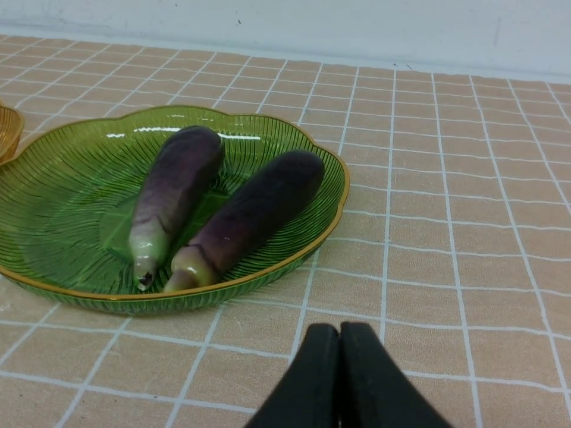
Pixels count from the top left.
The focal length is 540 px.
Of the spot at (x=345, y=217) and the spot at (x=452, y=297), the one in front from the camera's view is the spot at (x=452, y=297).
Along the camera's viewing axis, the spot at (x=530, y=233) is 40 centimeters out.
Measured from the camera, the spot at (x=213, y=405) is 27 centimeters away.
